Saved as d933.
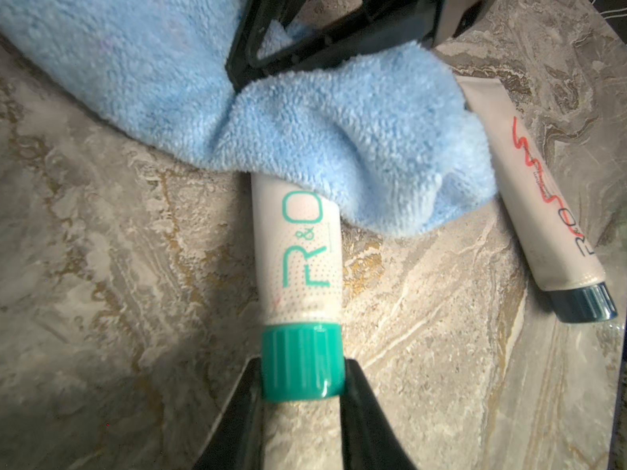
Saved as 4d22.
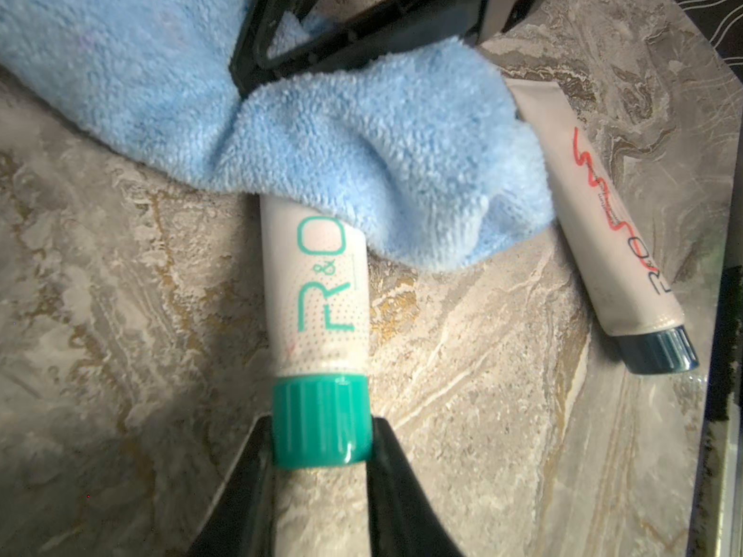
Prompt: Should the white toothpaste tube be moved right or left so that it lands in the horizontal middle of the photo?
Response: Left.

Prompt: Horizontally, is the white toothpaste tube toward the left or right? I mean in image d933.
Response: Right.

